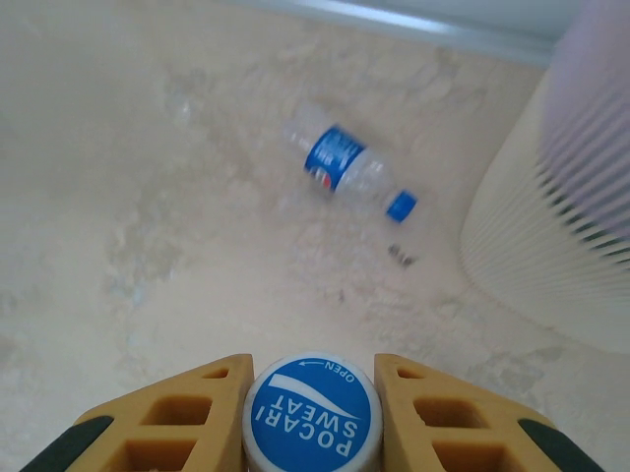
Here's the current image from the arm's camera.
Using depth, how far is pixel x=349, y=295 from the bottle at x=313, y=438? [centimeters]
32.6 centimeters.
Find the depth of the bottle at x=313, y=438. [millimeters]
69 millimeters.
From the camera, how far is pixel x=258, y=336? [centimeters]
38.8 centimeters.
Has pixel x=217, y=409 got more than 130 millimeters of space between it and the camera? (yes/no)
No.
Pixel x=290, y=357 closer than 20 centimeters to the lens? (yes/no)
Yes.
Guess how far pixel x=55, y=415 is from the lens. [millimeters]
382 millimeters.
